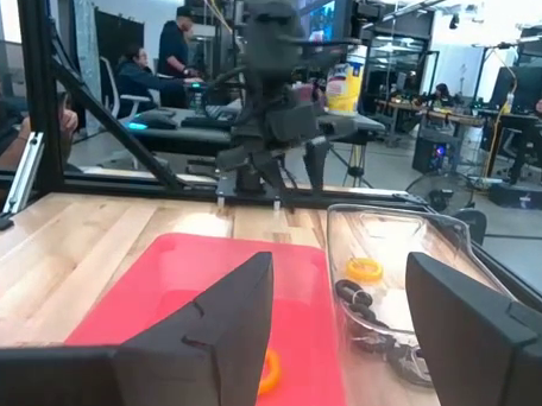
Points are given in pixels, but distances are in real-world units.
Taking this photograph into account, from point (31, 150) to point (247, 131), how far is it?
0.434m

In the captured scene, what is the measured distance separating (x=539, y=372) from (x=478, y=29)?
19.474ft

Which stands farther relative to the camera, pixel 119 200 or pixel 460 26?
pixel 460 26

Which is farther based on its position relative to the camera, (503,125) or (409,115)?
(409,115)

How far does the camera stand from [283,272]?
1.481 ft

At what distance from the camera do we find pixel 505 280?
521 mm

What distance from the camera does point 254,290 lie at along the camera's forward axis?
80mm

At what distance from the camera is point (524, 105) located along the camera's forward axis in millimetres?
4142

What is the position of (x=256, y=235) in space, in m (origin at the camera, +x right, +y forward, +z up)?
(-0.023, 0.628, -0.053)

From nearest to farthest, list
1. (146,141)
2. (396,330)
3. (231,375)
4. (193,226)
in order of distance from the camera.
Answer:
(231,375) < (396,330) < (193,226) < (146,141)

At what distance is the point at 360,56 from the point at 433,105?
424.4 cm

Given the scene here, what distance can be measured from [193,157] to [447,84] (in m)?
4.877

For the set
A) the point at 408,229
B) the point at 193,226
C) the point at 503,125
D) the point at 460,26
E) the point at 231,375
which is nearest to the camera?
the point at 231,375

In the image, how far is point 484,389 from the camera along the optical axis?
0.214 feet

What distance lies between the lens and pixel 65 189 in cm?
74.3

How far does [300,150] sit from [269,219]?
0.229m

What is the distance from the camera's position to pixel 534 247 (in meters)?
2.892

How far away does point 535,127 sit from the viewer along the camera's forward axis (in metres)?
3.589

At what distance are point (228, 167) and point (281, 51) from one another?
0.476 feet

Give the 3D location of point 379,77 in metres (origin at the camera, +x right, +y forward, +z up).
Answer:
(1.511, 5.205, 1.741)

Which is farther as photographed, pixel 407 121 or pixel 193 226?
pixel 407 121

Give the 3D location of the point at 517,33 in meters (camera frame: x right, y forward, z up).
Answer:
(3.170, 4.627, 2.184)

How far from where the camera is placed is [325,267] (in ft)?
1.324
